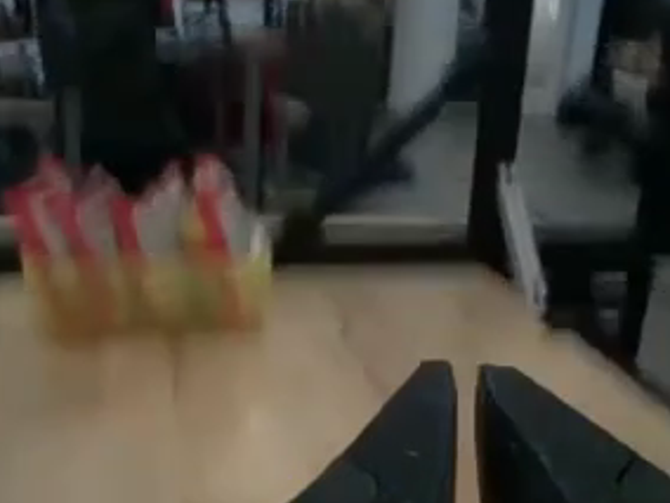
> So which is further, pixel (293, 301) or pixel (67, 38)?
pixel (293, 301)
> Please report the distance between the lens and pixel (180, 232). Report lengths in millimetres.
597 mm
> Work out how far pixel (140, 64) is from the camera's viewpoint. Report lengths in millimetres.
572 mm
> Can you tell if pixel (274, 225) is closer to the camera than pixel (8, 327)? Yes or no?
no
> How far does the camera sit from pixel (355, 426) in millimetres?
485 mm
